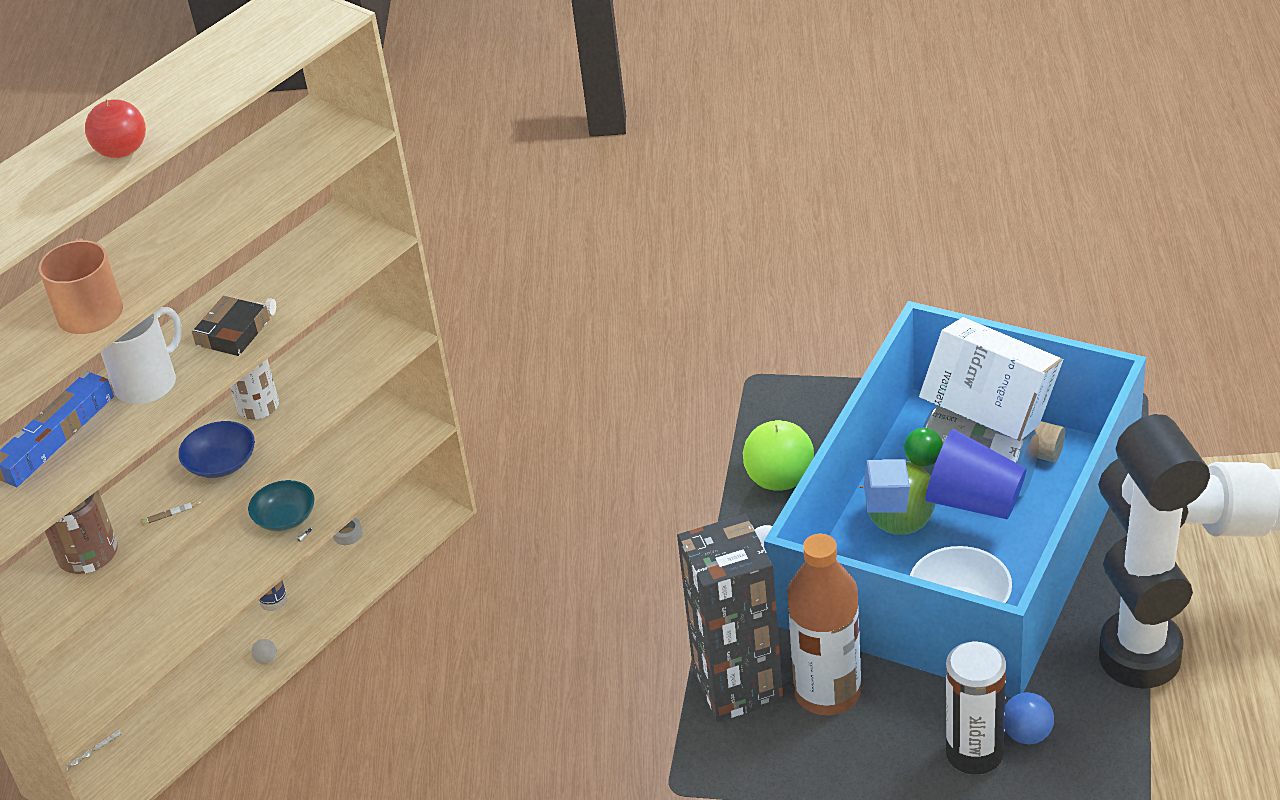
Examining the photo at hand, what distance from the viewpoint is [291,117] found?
3154mm

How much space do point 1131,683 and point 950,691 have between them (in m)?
0.219

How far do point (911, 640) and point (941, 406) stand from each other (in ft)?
0.881

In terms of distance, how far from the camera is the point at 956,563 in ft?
7.151

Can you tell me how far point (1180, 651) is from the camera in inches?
81.15

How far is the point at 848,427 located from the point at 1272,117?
2321 mm

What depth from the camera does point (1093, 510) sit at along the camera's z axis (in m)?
2.178

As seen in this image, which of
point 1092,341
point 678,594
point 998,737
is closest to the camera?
point 998,737

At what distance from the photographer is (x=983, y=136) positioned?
4271mm

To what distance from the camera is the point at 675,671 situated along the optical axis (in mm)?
3340

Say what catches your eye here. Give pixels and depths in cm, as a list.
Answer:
- ball [923,447]: 219.9 cm
- cup [974,478]: 214.3 cm

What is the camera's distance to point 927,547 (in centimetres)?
222.8

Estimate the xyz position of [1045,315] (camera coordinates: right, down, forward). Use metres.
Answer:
(0.719, -0.150, 3.865)

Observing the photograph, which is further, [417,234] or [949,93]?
[949,93]

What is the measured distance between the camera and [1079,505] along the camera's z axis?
6.914ft

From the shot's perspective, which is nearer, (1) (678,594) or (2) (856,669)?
(2) (856,669)

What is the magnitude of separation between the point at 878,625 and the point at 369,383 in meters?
1.379

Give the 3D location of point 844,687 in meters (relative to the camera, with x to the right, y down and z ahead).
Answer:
(0.193, 0.272, 2.062)
